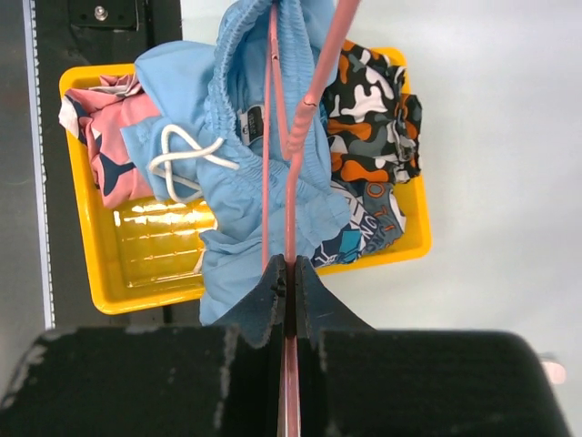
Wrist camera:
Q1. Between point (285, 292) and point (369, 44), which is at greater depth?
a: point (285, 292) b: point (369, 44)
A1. b: point (369, 44)

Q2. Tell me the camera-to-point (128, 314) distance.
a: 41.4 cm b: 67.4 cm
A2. a: 41.4 cm

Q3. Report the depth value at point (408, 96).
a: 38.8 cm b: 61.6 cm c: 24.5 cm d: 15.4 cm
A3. a: 38.8 cm

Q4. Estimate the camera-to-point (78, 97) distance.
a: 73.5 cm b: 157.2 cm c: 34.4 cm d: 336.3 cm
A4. c: 34.4 cm

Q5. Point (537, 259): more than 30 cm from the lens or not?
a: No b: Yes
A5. b: Yes

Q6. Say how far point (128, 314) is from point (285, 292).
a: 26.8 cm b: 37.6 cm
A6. b: 37.6 cm

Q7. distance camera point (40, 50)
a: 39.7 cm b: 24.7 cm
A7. a: 39.7 cm

